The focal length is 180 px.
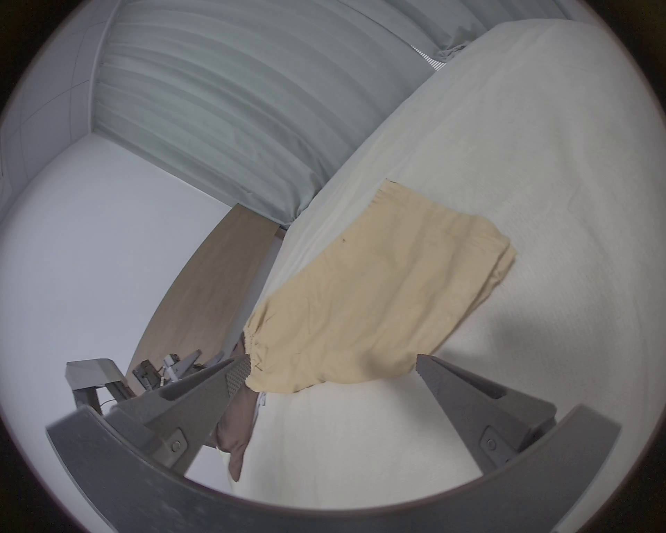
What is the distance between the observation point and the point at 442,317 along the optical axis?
0.396ft

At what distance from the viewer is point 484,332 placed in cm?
9.9

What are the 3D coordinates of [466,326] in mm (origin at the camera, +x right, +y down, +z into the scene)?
(101, 45, 113)

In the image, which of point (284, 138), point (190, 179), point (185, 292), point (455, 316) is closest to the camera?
point (455, 316)

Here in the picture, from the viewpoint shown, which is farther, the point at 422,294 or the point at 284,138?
the point at 284,138

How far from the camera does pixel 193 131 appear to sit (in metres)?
0.85

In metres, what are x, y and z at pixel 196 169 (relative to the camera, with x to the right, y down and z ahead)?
(-1.018, -0.735, 1.045)

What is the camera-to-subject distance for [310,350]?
0.23 meters

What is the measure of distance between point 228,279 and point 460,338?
1121mm

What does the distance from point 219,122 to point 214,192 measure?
0.53 metres

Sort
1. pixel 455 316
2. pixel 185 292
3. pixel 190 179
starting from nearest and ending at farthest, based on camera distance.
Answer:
pixel 455 316 → pixel 185 292 → pixel 190 179

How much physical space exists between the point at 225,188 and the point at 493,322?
155.3cm

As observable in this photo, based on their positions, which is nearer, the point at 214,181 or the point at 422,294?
the point at 422,294

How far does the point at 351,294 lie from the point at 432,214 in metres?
0.14

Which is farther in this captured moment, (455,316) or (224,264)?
(224,264)

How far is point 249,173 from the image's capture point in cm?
111.5

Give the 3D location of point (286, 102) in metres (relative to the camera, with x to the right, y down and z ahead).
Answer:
(-0.250, -0.902, 0.757)

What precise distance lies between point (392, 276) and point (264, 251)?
1151mm

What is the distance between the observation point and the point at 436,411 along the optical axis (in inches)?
3.83

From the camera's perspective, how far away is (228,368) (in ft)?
0.23

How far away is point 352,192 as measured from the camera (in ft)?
1.69

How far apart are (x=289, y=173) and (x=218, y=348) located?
1.12 meters

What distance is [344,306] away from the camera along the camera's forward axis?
233 mm
